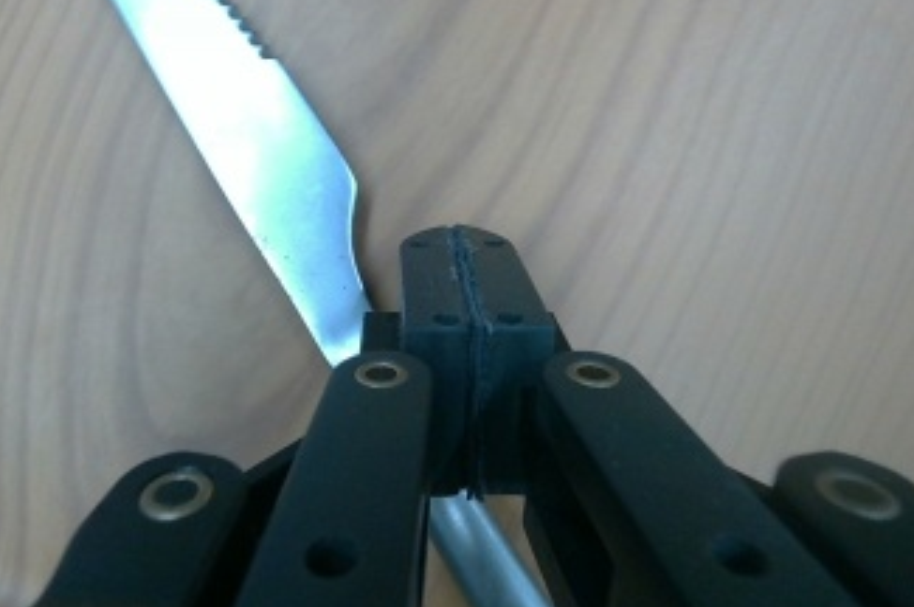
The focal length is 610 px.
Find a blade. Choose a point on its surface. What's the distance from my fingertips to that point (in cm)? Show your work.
Where the fingertips would meet: pixel (462, 314), depth ~ 11.2 cm
Blade: pixel (268, 150), depth ~ 11.1 cm
Ahead = object depth - fingertip depth = 11.1 - 11.2 = -0.1 cm
Right of the fingertips ~ -3.5 cm
Down from the fingertips ~ -3.0 cm
Total distance = sqrt(ahead**2 + right**2 + down**2) = sqrt((-0.1)**2 + (-3.5)**2 + (-3.0)**2) = 4.6 cm
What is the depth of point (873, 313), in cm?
10.8
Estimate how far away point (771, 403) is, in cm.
10.9
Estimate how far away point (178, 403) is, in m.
0.11
